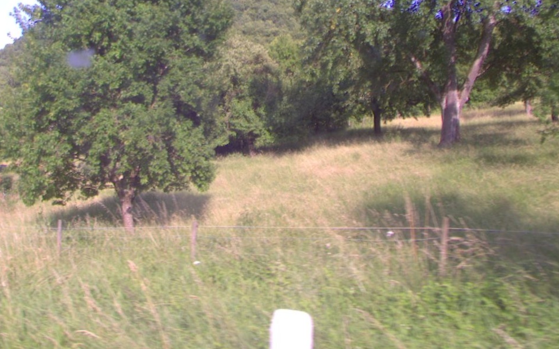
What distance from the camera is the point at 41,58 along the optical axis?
41.0ft

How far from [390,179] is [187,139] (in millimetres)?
8242

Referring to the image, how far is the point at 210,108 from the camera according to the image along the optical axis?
16.3 m

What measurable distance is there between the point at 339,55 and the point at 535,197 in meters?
11.3

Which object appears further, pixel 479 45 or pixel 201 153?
pixel 479 45

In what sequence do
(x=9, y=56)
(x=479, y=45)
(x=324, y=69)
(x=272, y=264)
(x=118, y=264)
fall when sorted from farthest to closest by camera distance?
(x=479, y=45) → (x=324, y=69) → (x=9, y=56) → (x=118, y=264) → (x=272, y=264)

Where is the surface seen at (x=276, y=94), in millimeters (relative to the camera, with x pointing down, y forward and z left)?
(-4823, 36211, 251)

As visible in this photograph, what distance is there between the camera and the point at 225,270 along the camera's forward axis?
7.49 meters

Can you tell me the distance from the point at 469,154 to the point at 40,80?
15719mm

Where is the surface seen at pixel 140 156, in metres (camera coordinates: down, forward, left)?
(-0.43, 13.54, 3.33)

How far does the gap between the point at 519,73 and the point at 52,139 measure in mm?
27507

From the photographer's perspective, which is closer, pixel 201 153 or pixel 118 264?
pixel 118 264

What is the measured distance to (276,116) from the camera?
1388 inches

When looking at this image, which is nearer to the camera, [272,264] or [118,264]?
[272,264]

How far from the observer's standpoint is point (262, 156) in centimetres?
3618

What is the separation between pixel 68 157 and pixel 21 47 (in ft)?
8.75

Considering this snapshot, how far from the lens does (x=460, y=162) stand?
21488 millimetres

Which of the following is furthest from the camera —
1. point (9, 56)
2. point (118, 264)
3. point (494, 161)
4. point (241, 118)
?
point (241, 118)

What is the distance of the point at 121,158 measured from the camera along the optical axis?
50.4 ft

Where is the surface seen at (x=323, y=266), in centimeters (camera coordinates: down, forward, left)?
(119, 781, -58)

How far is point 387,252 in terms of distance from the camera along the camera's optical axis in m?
8.83

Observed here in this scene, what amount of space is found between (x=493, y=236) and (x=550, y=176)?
273 inches

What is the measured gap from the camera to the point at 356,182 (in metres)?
19.1
